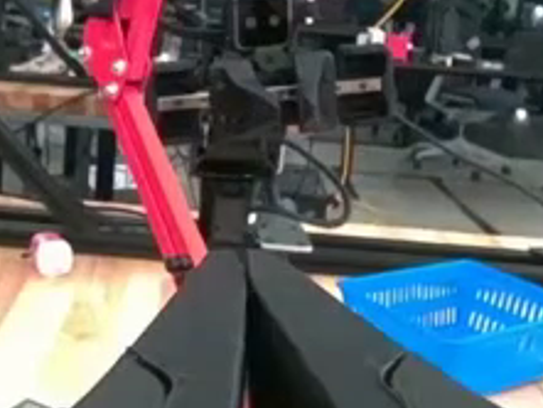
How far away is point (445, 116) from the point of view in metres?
4.498

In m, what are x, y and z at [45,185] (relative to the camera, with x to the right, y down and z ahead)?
(-0.214, -0.017, 0.747)

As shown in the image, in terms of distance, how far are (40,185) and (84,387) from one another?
0.274 meters

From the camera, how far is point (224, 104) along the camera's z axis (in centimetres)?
57.5

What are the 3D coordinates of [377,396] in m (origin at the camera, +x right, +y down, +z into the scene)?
(0.009, 0.016, 0.070)

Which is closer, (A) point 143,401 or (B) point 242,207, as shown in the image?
(A) point 143,401

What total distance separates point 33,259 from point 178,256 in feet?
1.166

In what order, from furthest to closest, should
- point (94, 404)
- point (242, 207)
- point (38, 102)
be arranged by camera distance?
point (38, 102)
point (242, 207)
point (94, 404)

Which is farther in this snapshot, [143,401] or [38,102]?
[38,102]

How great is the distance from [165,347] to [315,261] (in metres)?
0.721

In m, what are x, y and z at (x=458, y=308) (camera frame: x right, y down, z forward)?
(0.154, 0.087, 0.710)

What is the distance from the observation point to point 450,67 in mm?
4077

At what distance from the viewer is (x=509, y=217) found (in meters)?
3.742

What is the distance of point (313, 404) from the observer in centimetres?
7.5

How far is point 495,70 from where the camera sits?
415.5 centimetres

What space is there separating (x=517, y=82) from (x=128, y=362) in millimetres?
4498

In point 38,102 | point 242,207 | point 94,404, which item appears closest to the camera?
point 94,404

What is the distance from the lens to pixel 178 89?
58.7 centimetres

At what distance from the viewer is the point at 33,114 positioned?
175.1 cm

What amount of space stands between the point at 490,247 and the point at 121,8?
0.563 m

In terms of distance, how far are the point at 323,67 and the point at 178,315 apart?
1.647 ft

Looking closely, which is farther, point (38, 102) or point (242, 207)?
point (38, 102)

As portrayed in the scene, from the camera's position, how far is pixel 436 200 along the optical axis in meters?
3.903
